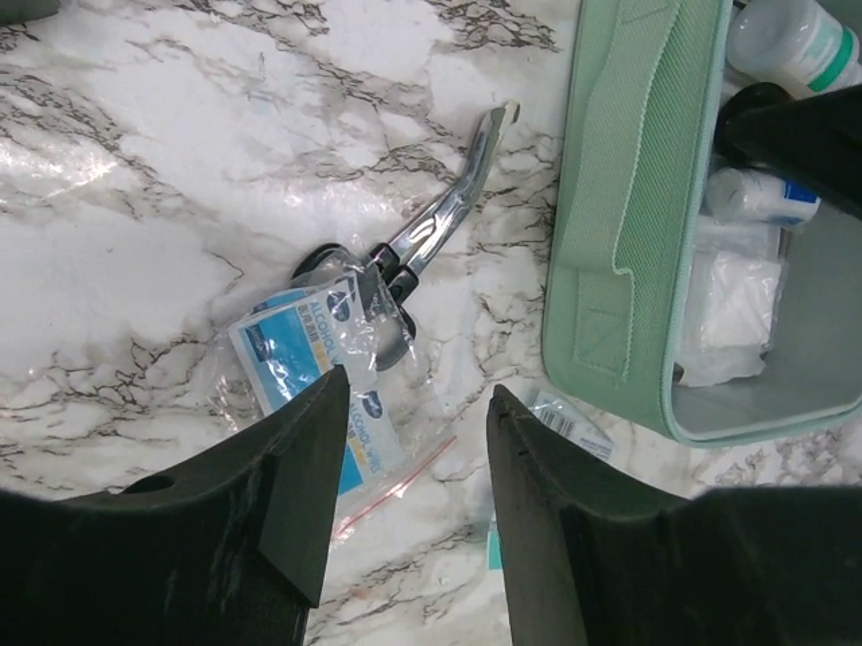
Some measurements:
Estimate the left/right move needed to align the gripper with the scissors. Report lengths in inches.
0.3in left

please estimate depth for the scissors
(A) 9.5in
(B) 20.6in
(A)

